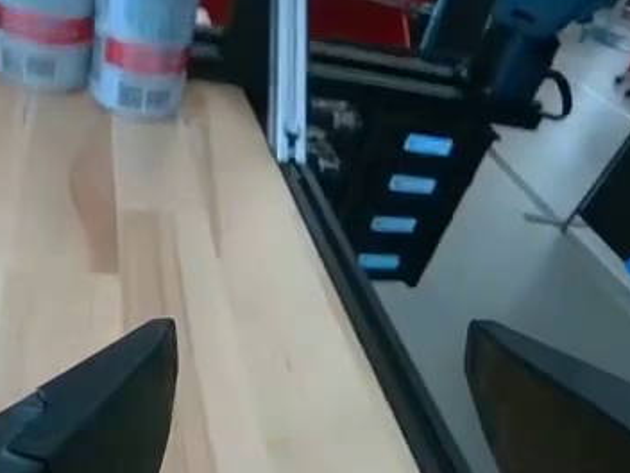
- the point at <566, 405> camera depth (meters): 0.078
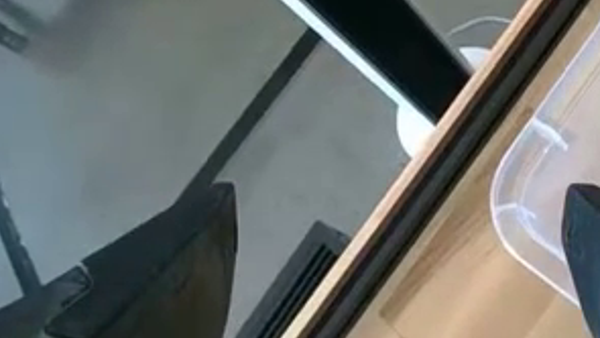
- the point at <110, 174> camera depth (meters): 2.145
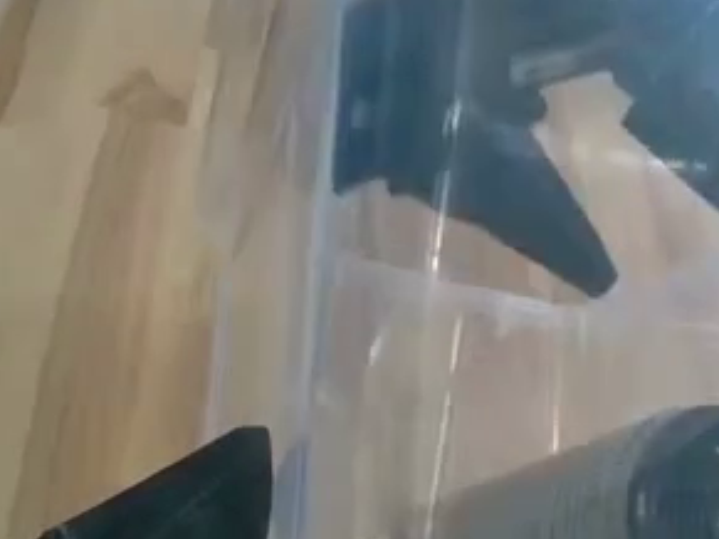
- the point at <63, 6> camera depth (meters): 0.418
